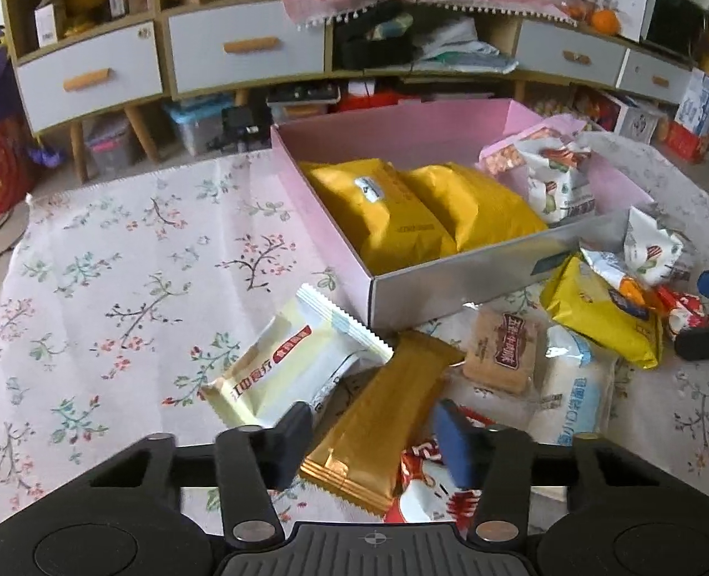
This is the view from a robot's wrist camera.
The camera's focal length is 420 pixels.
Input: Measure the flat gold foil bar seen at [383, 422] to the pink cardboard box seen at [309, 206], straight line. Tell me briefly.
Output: roughly 14.0 cm
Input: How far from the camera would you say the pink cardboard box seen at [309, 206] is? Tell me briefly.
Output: That's 25.5 cm.
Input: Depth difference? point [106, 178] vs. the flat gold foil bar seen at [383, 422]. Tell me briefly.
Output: About 76.9 cm further away.
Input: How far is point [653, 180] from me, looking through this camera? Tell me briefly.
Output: About 39.8 cm.
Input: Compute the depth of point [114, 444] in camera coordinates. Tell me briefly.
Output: Maybe 17.5 cm.
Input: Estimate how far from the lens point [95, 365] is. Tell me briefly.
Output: I'd estimate 20.7 cm.
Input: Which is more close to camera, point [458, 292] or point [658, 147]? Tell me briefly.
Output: Point [458, 292] is nearer the lens.
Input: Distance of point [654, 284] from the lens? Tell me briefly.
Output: About 22.5 cm.
